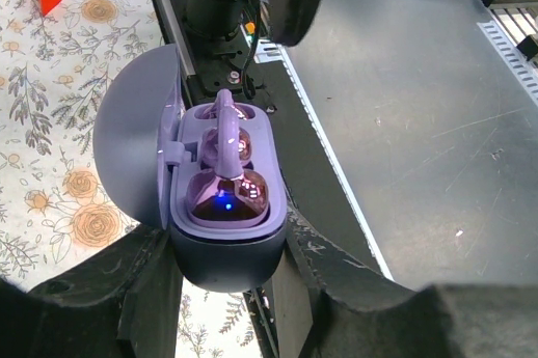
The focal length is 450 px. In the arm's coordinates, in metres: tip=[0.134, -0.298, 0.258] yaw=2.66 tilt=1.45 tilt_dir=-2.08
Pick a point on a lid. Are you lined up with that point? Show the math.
Lid: pixel (129, 152)
Going straight down, the gripper lands at: (227, 207)
Offset right in the picture ~ -0.032 m
Offset up in the picture ~ -0.013 m, ignoring height (the point only appears above the landing spot because of the viewpoint)
Picture right, in the arm's axes = (cos(yaw), sin(yaw)) = (cos(2.66), sin(2.66)) = (-0.886, 0.463)
Picture up, in the arm's axes = (-sin(yaw), cos(yaw)) = (-0.463, -0.886)
Move = offset right * picture right + offset up * picture up = -0.032 * (-0.886, 0.463) + (-0.013) * (-0.463, -0.886) = (0.034, -0.003) m
Target = tip + move = (0.134, -0.298) + (0.034, -0.003) = (0.168, -0.301) m
Distance to move = sqrt(0.034**2 + (-0.003)**2) = 0.034 m
Lined up (within 0.02 m)? 0.034 >= 0.02, so no
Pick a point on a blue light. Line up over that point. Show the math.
Blue light: pixel (227, 204)
Going straight down, the gripper lands at: (227, 207)
Offset right in the picture ~ -0.009 m
Offset up in the picture ~ -0.023 m
Picture right, in the arm's axes = (cos(yaw), sin(yaw)) = (cos(2.66), sin(2.66)) = (-0.886, 0.463)
Picture up, in the arm's axes = (-sin(yaw), cos(yaw)) = (-0.463, -0.886)
Move = offset right * picture right + offset up * picture up = -0.009 * (-0.886, 0.463) + (-0.023) * (-0.463, -0.886) = (0.019, 0.016) m
Target = tip + move = (0.134, -0.298) + (0.019, 0.016) = (0.153, -0.282) m
Distance to move = sqrt(0.019**2 + 0.016**2) = 0.025 m
Lined up before moving (within 0.02 m)? 0.025 >= 0.02, so no
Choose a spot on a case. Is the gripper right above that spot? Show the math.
Case: pixel (227, 254)
Going straight down, the gripper lands at: (227, 207)
Offset right in the picture ~ -0.009 m
Offset up in the picture ~ -0.034 m
Picture right, in the arm's axes = (cos(yaw), sin(yaw)) = (cos(2.66), sin(2.66)) = (-0.886, 0.463)
Picture up, in the arm's axes = (-sin(yaw), cos(yaw)) = (-0.463, -0.886)
Move = offset right * picture right + offset up * picture up = -0.009 * (-0.886, 0.463) + (-0.034) * (-0.463, -0.886) = (0.024, 0.026) m
Target = tip + move = (0.134, -0.298) + (0.024, 0.026) = (0.158, -0.272) m
Distance to move = sqrt(0.024**2 + 0.026**2) = 0.035 m
Lined up (within 0.02 m)? 0.035 >= 0.02, so no
